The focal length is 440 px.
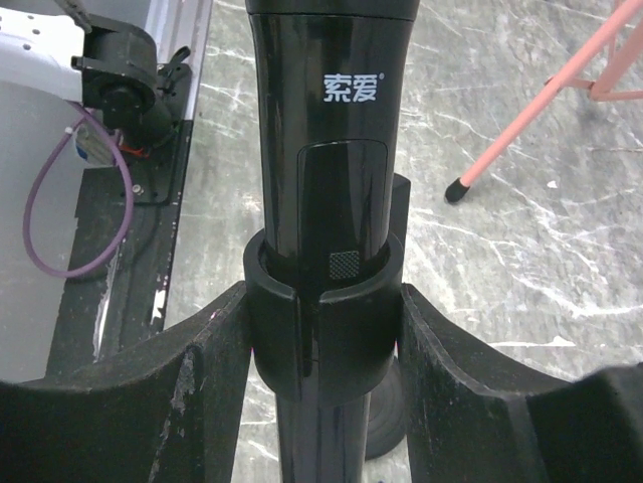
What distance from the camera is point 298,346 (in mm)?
125

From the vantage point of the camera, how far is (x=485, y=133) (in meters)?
0.516

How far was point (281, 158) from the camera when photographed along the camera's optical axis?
10.7 cm

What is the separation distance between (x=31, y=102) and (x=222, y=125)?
0.267 meters

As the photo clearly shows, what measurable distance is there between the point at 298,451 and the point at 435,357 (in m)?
0.087

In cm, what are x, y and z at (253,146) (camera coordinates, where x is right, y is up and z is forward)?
(-8.3, 11.7, 54.3)

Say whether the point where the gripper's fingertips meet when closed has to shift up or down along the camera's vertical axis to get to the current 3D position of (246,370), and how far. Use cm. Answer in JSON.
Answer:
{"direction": "down", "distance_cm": 2.3}

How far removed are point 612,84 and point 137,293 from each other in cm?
56.9

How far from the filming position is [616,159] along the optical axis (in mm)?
488

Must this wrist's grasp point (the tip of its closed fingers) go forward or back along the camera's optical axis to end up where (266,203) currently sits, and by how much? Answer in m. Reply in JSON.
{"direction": "back", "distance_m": 0.031}

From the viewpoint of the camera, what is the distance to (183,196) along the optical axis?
0.530m

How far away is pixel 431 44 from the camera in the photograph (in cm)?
56.5

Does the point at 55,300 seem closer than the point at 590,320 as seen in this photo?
No

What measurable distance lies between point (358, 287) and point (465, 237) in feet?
1.275

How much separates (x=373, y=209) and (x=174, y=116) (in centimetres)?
50.4

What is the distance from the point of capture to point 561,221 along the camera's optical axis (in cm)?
47.2

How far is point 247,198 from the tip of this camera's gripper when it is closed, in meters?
0.387

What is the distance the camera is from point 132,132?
19.70 inches

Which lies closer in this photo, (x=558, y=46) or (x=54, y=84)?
(x=54, y=84)

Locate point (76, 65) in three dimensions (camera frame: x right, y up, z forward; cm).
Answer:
(-22.3, 16.0, 40.4)

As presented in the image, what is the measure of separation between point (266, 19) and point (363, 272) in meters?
0.066

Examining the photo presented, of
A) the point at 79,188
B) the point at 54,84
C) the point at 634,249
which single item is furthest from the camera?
the point at 79,188

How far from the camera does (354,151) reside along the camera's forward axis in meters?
0.102

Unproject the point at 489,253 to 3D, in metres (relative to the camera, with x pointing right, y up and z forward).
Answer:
(0.185, -0.013, 0.470)

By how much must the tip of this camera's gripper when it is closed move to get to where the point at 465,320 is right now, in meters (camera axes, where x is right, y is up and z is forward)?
(0.150, -0.065, 0.300)

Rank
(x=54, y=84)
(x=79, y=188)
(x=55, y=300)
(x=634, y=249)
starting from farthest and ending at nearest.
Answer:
(x=79, y=188)
(x=55, y=300)
(x=634, y=249)
(x=54, y=84)
